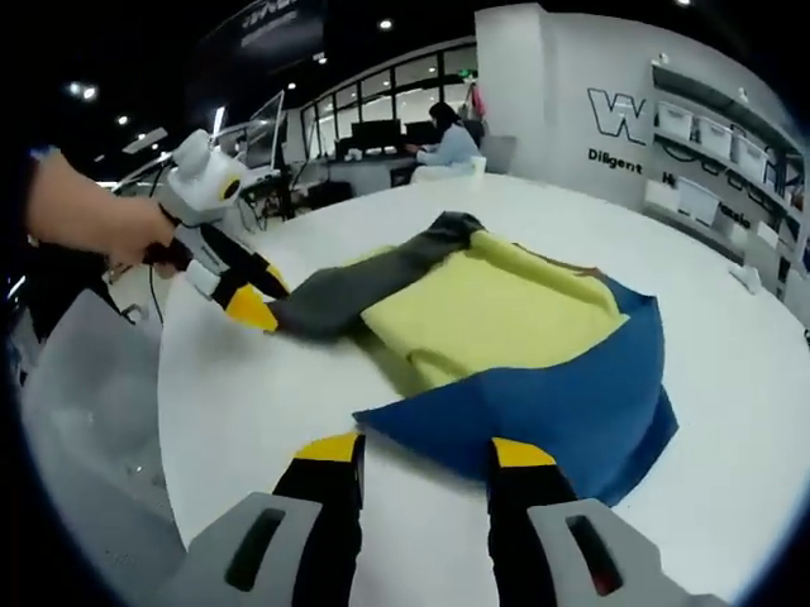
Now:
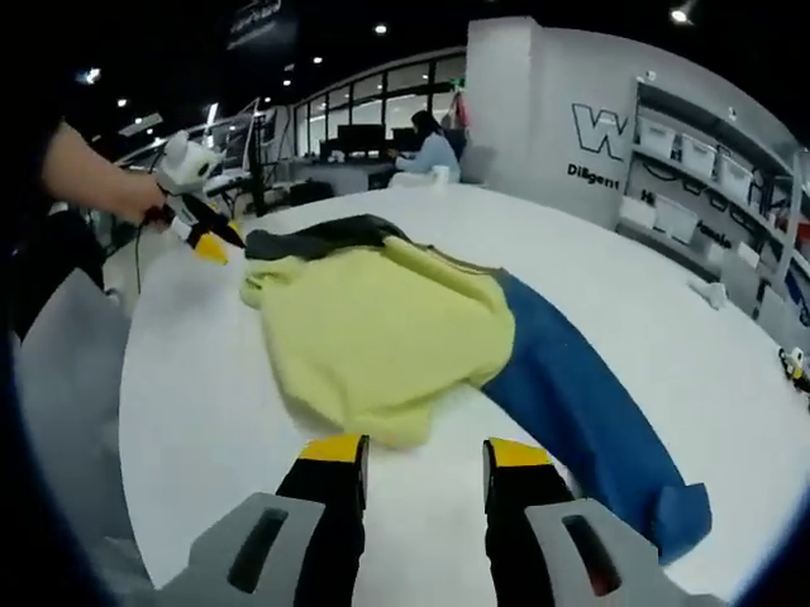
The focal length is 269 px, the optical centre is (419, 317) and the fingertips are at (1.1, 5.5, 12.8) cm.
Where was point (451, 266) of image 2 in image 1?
[554, 267]
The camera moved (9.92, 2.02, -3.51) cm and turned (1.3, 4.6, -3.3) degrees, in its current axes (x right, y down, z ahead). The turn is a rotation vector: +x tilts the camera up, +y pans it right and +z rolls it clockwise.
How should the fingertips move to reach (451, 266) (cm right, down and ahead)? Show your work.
Match in image 1: (554, 267)
Lens distortion: too large to triangulate
Depth by eye ≈ 32.8 cm
Right of the camera ≈ 4.0 cm
Down from the camera ≈ -6.4 cm
Offset = (right, down, depth) - fingertips = (4.0, -6.4, 32.8) - (1.1, 5.5, 12.8) = (2.9, -11.9, 20.0) cm
If I closed now, would that point be between the fingertips? no
